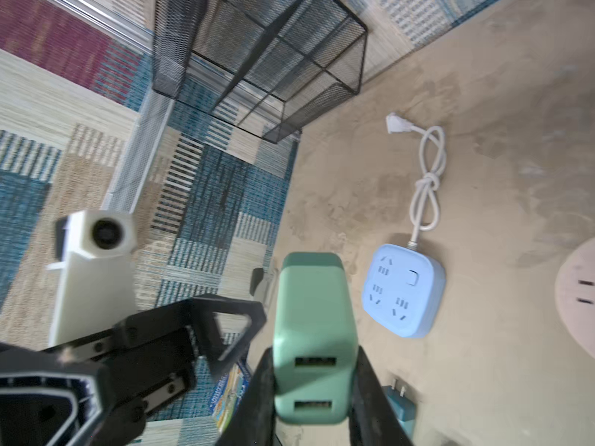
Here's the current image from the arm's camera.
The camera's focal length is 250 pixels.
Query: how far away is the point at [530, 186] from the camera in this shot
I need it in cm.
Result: Roughly 24.3 cm.
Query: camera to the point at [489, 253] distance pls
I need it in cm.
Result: Its depth is about 26.0 cm.
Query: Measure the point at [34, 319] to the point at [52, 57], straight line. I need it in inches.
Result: I'd say 20.0 in.
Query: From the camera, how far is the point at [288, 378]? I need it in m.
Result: Maybe 0.080 m.
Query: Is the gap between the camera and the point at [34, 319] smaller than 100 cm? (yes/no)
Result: yes
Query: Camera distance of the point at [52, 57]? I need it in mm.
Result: That's 559 mm.
